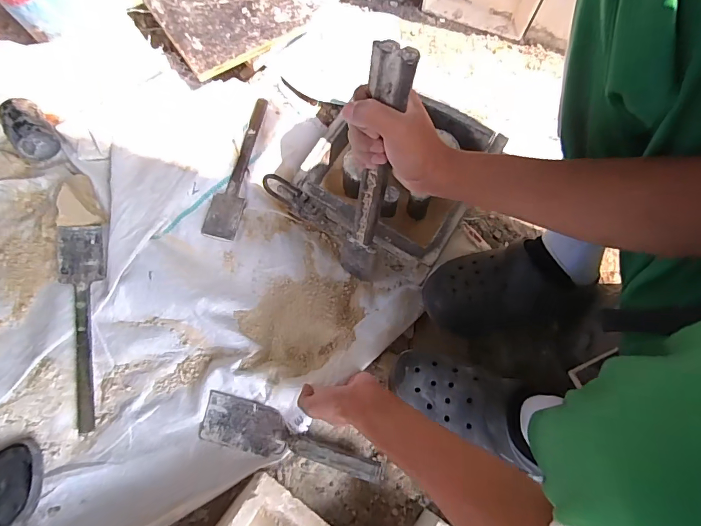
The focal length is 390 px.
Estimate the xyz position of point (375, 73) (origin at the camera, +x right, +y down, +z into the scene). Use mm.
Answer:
(20, -151, 309)

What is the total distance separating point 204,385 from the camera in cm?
58.8

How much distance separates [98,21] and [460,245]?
0.780 m

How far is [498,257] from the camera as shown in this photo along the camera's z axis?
0.582 m

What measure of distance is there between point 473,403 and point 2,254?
0.771m

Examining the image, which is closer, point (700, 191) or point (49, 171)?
point (700, 191)

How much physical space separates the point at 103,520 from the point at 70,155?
23.01 inches

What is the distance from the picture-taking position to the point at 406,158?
13.27 inches

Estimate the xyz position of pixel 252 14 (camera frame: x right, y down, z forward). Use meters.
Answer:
(-0.177, -0.449, 0.703)

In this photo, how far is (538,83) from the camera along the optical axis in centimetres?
73.7

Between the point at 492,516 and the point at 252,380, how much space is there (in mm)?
362

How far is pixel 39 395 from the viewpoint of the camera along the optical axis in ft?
1.913

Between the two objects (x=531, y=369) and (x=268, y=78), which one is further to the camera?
(x=268, y=78)

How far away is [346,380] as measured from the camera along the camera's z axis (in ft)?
1.755

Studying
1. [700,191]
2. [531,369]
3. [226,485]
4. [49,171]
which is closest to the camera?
[700,191]

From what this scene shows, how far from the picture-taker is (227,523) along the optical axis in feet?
1.559

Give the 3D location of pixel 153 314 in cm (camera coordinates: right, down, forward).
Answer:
(-31.3, 8.2, 61.8)

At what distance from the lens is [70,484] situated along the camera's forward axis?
552 millimetres

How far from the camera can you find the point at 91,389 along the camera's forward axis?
0.593 m

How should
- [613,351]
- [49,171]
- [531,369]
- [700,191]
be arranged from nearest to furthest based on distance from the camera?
[700,191]
[613,351]
[531,369]
[49,171]

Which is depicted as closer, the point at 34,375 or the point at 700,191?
the point at 700,191

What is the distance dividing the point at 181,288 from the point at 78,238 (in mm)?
190

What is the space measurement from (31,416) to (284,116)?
2.048ft
